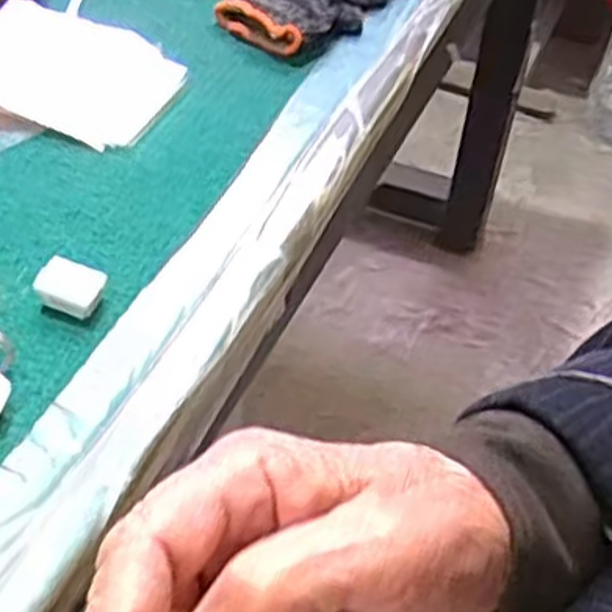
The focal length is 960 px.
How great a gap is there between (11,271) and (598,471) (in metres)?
0.281

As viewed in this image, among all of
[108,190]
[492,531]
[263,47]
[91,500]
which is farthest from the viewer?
[263,47]

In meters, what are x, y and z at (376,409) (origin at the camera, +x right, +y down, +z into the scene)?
(0.078, 0.116, 1.103)

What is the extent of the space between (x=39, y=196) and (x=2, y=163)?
36mm

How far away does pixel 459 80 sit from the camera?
166.9 centimetres

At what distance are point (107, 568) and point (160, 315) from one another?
0.714ft

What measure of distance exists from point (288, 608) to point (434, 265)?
1146 millimetres

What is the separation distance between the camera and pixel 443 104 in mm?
1598

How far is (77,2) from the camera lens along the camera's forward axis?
61.6 cm

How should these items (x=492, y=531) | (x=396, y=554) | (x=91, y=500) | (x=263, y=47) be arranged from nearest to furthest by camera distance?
(x=396, y=554)
(x=492, y=531)
(x=91, y=500)
(x=263, y=47)

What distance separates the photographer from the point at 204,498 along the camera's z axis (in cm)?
23.2

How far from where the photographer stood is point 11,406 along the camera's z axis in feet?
1.263

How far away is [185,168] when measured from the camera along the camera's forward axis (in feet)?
1.649

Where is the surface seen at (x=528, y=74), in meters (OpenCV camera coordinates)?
(0.373, -0.392, 1.645)

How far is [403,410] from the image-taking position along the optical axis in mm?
1103

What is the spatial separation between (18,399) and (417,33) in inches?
14.60

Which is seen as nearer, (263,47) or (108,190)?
(108,190)

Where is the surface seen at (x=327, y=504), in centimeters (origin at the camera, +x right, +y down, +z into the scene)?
(0.5, 4.9, 24.2)

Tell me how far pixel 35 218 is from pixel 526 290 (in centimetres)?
95.6

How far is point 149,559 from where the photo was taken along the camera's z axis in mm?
218

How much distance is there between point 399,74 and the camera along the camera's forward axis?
1.926 ft

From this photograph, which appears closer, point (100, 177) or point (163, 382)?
point (163, 382)
